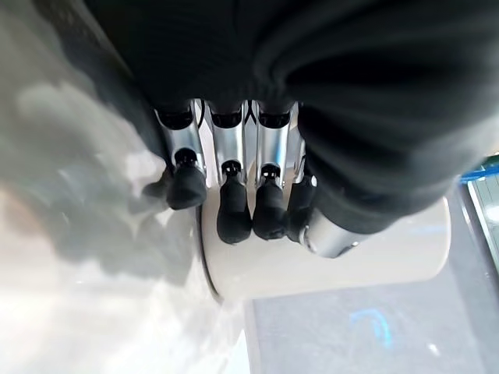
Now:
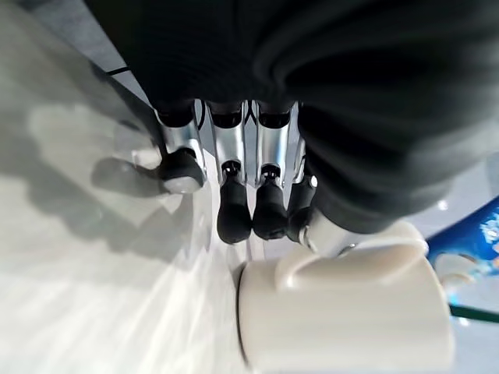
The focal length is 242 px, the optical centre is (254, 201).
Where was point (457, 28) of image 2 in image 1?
on the gripper
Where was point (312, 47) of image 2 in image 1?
on the gripper
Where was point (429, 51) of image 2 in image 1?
on the gripper
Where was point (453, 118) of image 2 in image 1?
on the gripper
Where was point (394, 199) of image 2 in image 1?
on the gripper
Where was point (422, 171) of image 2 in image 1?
on the gripper
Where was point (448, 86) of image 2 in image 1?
on the gripper
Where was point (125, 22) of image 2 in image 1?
on the gripper
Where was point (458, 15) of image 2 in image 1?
on the gripper
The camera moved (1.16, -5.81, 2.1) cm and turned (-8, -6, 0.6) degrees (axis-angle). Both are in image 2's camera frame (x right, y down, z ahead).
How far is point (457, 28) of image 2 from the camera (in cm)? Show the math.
In image 1: it moves with the camera, so can't triangulate
Depth by eye ≈ 3.7 cm
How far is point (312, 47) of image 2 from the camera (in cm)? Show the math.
In image 1: it moves with the camera, so can't triangulate
Depth by eye ≈ 5.1 cm
